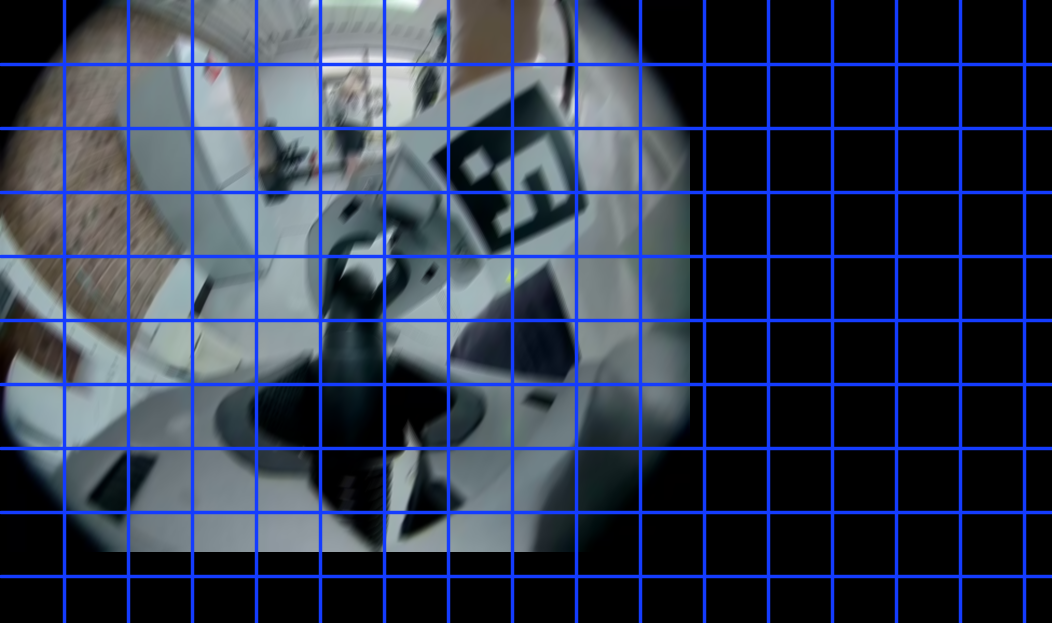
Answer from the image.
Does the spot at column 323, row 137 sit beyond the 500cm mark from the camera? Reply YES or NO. NO
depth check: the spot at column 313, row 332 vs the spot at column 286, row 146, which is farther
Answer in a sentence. That's the spot at column 286, row 146.
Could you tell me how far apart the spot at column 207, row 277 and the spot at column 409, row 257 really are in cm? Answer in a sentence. It's about 152.8cm.
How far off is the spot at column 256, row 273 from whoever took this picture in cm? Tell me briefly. Depth: 112.4cm.
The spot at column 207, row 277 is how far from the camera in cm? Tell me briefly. Depth: 107.5cm.
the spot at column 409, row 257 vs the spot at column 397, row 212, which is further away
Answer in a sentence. It's the spot at column 409, row 257.
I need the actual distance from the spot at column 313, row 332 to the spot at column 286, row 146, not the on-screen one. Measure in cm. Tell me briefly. Straight line: 334.5cm.
